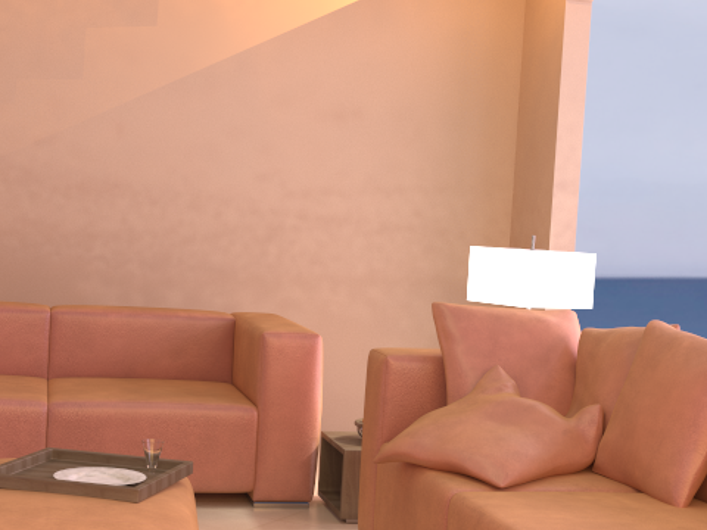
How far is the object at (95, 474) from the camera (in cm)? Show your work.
Endpoints: (55, 471), (145, 479)
Real span ~ 23.8 cm
Span in pixels = sqrt((145 - 55)**2 + (479 - 471)**2) = 90 px
Focal length ~ 1310 px
Distance = focal length * real span / span in pixels = 1310 * 23.8 / 90 = 346.4 cm
